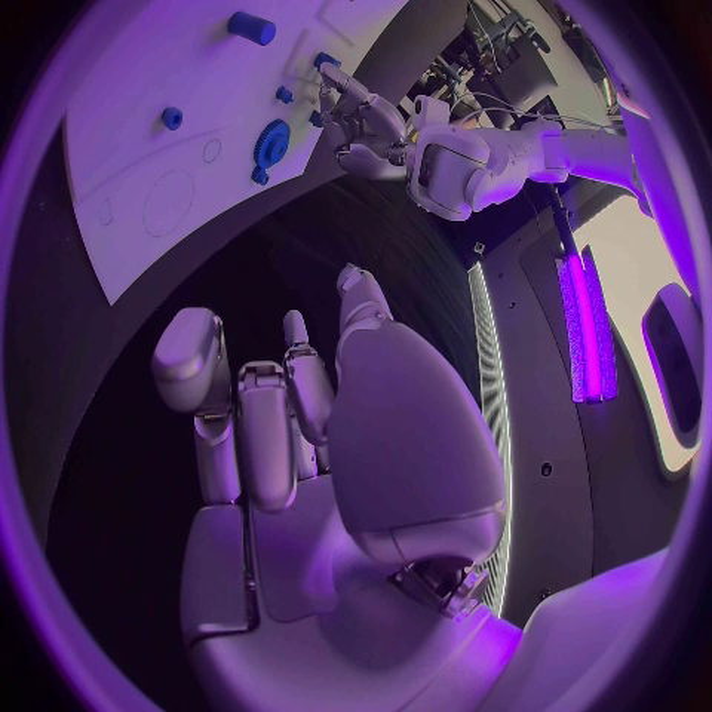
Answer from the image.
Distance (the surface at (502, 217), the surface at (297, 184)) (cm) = 296.1
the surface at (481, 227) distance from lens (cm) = 213.2
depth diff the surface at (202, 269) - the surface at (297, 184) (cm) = -13.5
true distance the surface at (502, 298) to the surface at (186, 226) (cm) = 246.5
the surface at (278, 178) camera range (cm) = 29.5
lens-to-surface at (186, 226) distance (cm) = 17.2
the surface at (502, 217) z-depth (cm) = 201.3
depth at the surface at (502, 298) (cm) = 177.3
